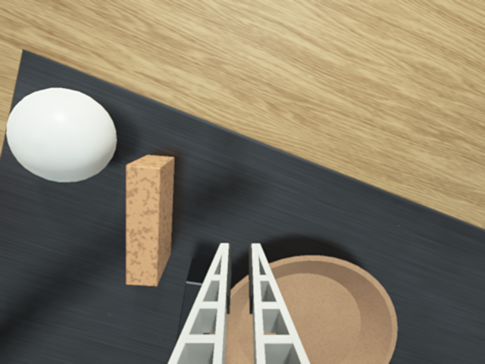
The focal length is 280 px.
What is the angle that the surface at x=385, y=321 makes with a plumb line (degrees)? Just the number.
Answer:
53
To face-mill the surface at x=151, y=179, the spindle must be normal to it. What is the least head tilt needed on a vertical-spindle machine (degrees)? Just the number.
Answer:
0
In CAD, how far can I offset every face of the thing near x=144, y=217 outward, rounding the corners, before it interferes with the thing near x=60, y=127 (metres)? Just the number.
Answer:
0.018
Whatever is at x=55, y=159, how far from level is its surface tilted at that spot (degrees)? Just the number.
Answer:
25
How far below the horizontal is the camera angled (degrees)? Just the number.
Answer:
77
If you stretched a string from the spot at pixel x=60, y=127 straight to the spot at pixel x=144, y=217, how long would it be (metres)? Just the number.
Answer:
0.077
